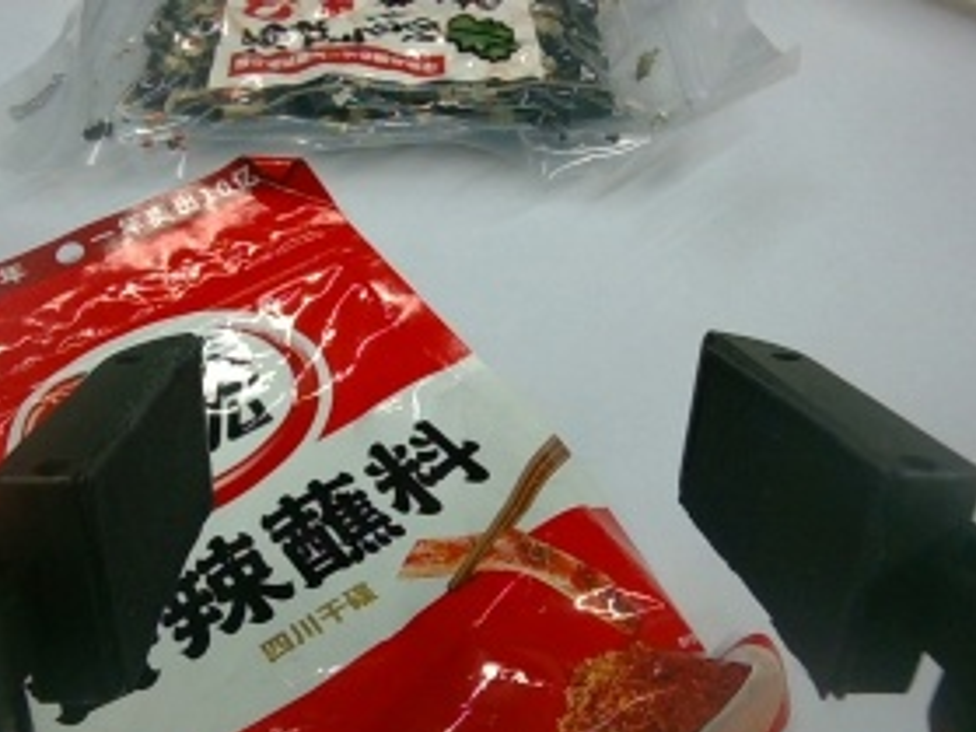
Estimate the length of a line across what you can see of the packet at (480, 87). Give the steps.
Physical span: about 26.3 cm
Endpoints: (5, 87), (760, 87)
Span in pixels = 760 - 5 = 755 px
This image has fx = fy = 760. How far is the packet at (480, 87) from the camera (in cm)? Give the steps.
Distance = focal length * physical span / span in pixels = 760 * 26.3 / 755 = 26.5 cm
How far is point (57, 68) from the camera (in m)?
0.291
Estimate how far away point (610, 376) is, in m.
0.210
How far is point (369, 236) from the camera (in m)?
0.243
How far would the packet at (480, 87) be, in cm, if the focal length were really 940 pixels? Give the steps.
Distance = focal length * physical span / span in pixels = 940 * 26.3 / 755 = 32.7 cm
